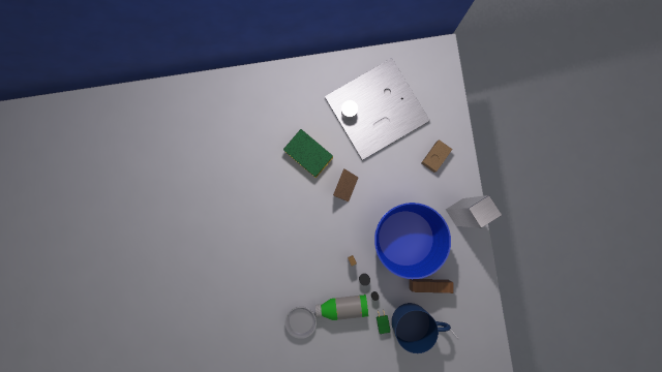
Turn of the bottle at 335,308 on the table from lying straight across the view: 6°
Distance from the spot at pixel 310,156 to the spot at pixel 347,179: 10.3 cm
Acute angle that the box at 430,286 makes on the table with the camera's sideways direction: 2°
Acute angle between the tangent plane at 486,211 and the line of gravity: 90°
